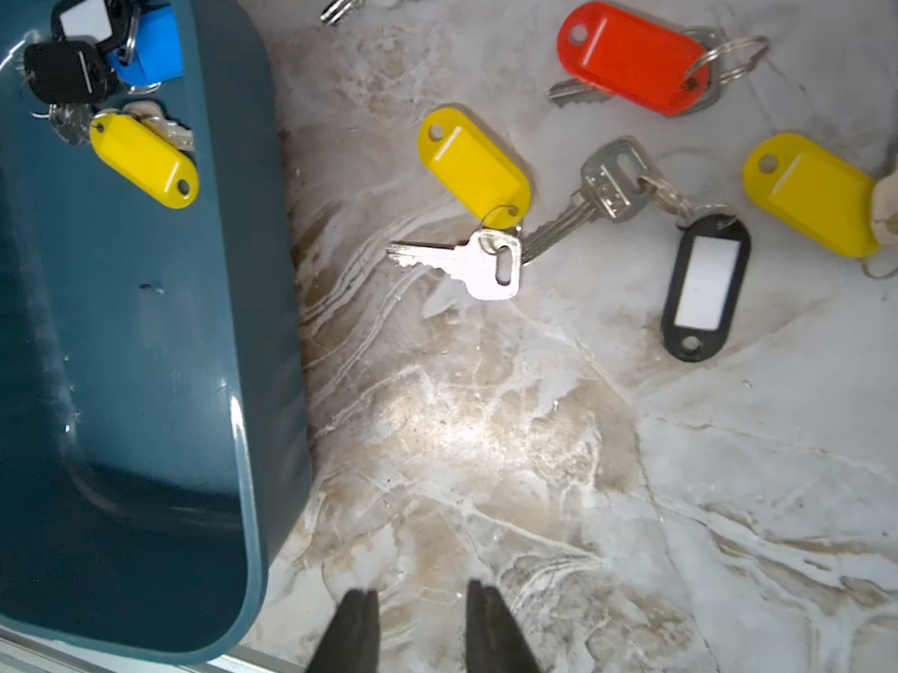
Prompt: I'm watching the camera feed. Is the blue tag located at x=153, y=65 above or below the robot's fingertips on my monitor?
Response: In the 2D image, the blue tag located at x=153, y=65 is above the robot's fingertips.

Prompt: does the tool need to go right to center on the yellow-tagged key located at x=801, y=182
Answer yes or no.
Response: yes

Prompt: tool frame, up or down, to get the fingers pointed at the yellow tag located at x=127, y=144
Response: The gripper should go up.

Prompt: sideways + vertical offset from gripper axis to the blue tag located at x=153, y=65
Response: The alignment correction needed for the blue tag located at x=153, y=65 in the gripper frame is 0.108 m to the left and 0.083 m up.

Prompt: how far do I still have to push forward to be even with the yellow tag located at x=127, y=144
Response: About 0.154 m along the axis.

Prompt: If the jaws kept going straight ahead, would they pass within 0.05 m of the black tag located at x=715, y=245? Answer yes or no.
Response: no

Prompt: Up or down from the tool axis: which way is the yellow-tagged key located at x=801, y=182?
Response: Shift up.

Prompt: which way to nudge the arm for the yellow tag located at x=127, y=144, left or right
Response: That's left.

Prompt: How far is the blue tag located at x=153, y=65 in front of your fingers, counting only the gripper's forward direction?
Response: Roughly 0.159 m.

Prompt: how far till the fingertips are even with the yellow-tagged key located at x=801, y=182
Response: About 0.103 m.

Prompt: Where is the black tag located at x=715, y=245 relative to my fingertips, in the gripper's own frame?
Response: Move 0.097 m to the right, 0.033 m up and 0.103 m forward.

